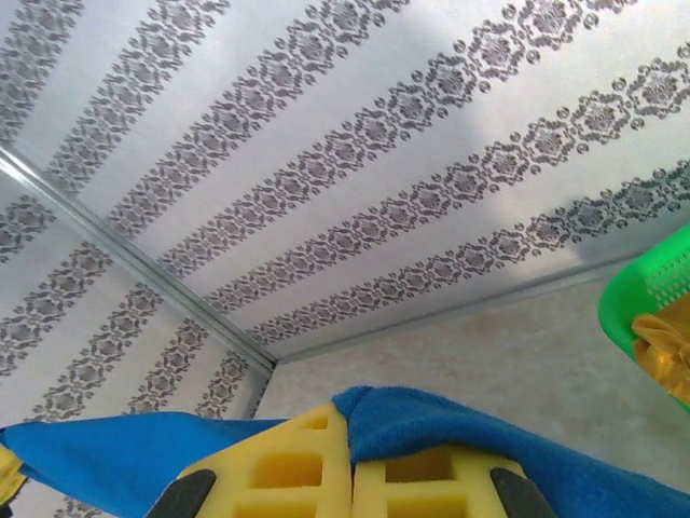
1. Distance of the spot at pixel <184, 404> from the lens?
93.0 cm
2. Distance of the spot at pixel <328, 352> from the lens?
93.2 cm
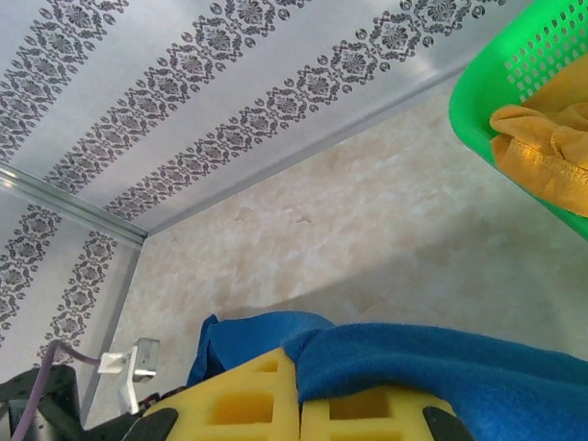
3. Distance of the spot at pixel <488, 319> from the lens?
31.3 cm
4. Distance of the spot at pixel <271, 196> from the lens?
61.3 cm
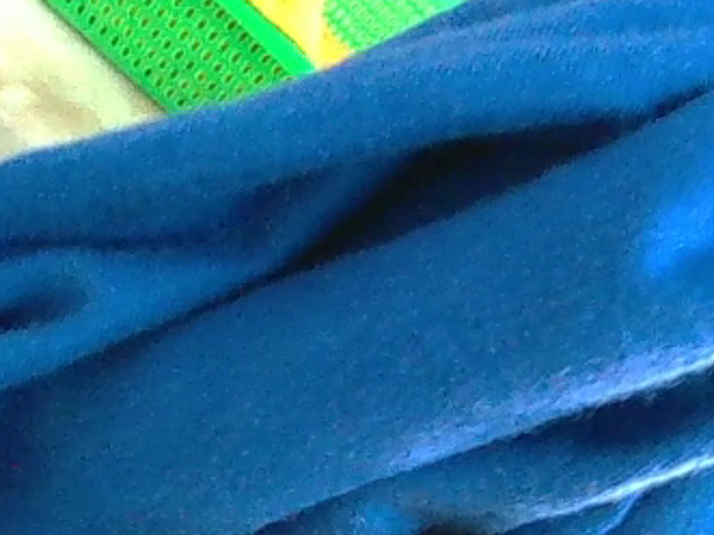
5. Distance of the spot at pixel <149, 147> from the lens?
8.2 cm
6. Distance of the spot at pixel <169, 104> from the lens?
46.6 cm
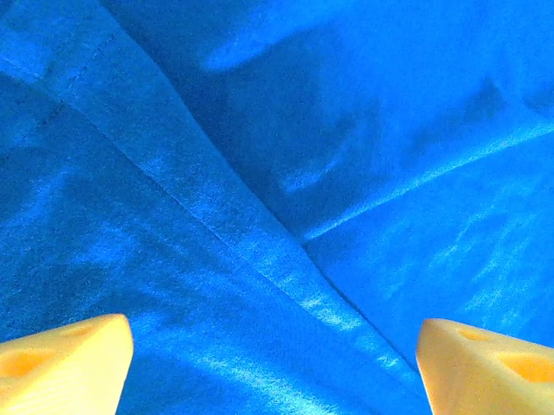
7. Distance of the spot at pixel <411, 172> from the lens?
15.9 cm
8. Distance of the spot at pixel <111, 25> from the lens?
9.7 cm
